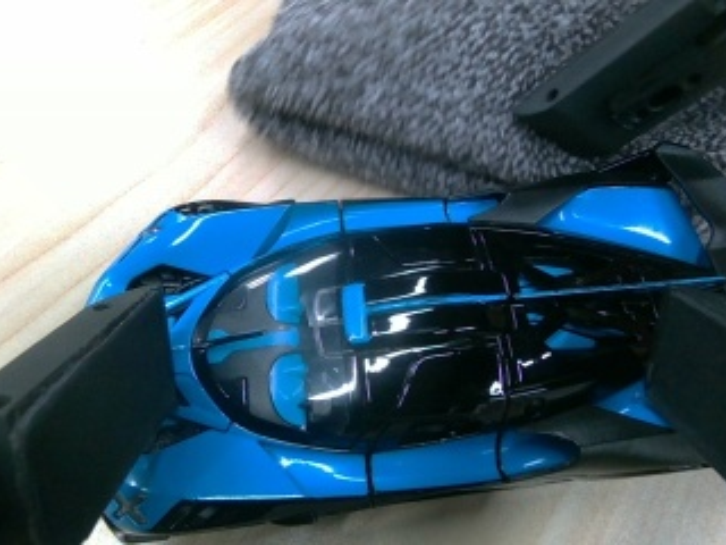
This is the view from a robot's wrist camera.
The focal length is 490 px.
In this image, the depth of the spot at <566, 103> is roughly 10.3 centimeters.
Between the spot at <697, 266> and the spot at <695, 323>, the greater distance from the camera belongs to the spot at <697, 266>.
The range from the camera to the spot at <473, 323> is 8.7 centimeters.
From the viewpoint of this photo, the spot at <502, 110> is 11.6 centimeters away.
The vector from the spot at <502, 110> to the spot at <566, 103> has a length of 1.7 centimeters.
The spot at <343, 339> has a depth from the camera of 8.6 centimeters.
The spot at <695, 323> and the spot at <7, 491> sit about 9.1 centimeters from each other.
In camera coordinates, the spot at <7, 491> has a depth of 5.1 centimeters.
